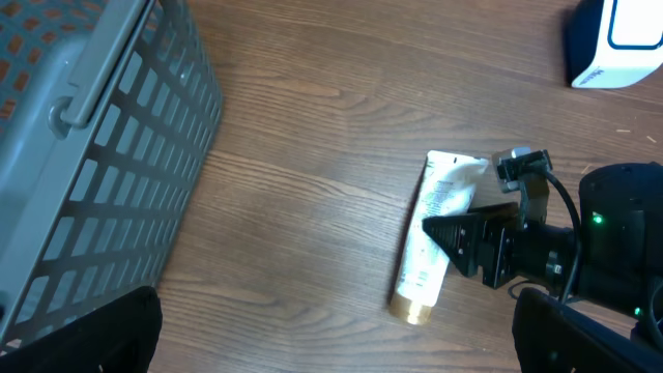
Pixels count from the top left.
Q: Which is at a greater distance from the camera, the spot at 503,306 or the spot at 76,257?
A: the spot at 503,306
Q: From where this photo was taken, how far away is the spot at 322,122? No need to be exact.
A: about 45 cm
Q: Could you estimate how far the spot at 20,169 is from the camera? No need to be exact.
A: about 43 cm
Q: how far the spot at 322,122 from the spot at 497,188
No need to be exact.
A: about 25 cm
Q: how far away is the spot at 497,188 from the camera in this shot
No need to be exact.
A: about 45 cm
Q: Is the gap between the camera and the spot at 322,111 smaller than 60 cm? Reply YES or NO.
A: YES
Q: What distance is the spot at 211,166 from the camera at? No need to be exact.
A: about 44 cm
